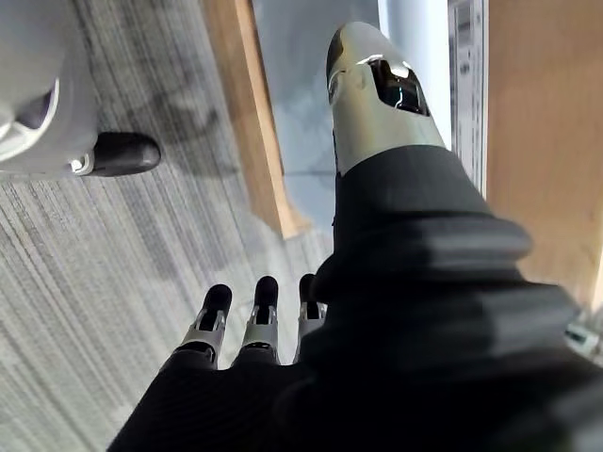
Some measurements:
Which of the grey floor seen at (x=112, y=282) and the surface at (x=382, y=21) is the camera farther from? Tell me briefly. The grey floor seen at (x=112, y=282) is farther.
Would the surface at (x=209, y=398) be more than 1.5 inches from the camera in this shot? yes
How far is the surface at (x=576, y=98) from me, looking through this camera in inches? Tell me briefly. Estimated at 4.9 inches.
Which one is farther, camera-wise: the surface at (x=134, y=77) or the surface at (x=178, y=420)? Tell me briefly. The surface at (x=134, y=77) sits farther back.
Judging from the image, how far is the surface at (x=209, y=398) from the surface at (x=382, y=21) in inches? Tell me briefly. That's roughly 6.1 inches.
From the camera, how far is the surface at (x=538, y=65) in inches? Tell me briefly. Somewhere near 4.7 inches.
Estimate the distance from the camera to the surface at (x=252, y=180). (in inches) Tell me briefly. That's 21.7 inches.
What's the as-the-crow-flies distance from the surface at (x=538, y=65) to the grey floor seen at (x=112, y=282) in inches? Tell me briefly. About 25.8 inches.
